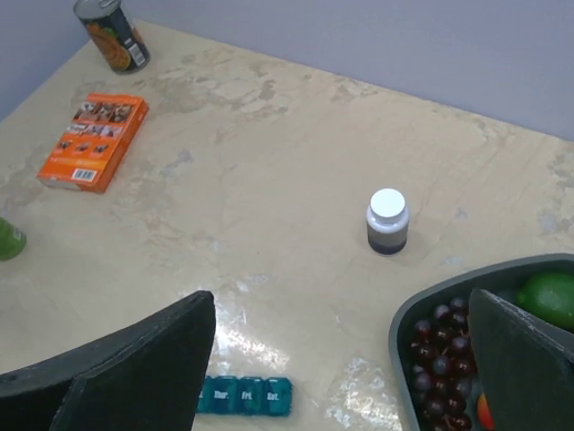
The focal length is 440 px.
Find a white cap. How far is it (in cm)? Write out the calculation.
Pixel: (388, 201)
Opposite edges: (370, 205), (405, 205)
Apparent size = 405 - 370 = 35 px
Actual size ≈ 3.8 cm
Distance = focal length · actual size / apparent size = 440 · 3.8 / 35 = 47.8 cm
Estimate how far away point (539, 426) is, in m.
0.096
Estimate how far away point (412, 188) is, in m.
0.603
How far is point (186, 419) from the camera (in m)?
0.122
